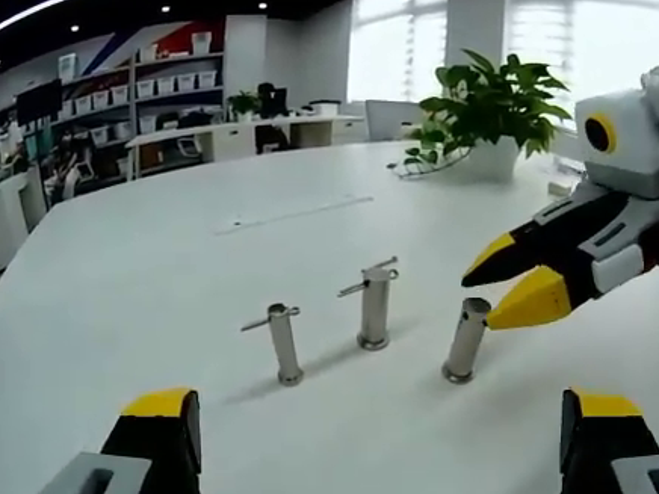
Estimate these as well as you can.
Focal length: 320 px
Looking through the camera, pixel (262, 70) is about 480.8 centimetres away.
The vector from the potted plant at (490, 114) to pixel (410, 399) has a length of 72.0 centimetres.
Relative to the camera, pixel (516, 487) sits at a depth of 12.0 centimetres.
